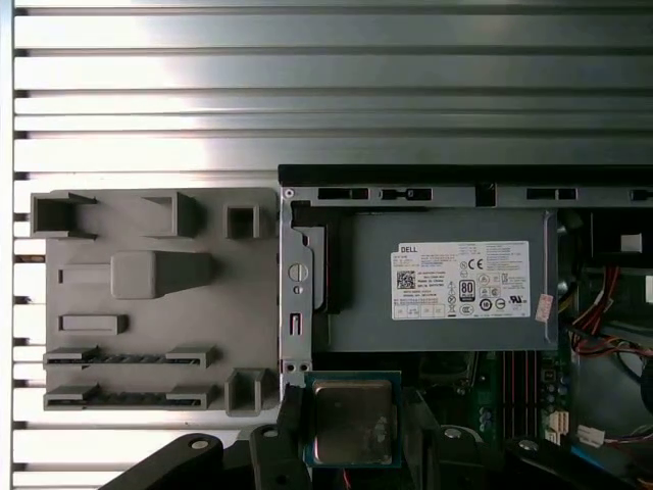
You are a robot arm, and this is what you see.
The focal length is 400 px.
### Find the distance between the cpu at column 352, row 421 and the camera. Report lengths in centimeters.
15.2

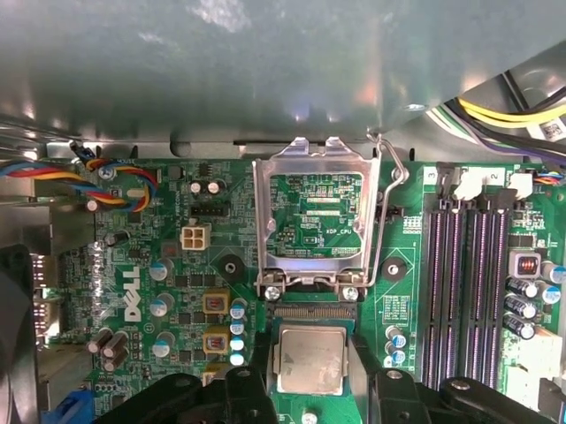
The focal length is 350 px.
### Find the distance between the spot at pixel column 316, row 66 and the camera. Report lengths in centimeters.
6.0

